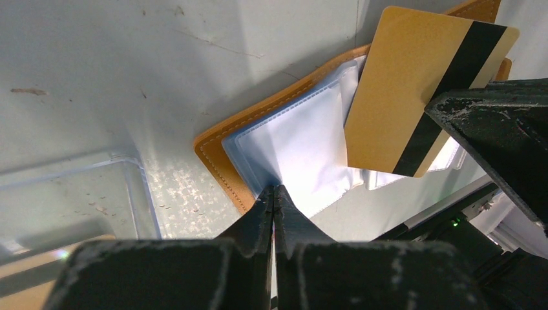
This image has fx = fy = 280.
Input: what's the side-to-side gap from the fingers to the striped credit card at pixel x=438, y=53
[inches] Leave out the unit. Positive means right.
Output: 2.9
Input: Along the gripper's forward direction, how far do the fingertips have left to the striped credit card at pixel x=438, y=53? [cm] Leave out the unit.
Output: 3.1
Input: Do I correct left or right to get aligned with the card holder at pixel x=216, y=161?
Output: left
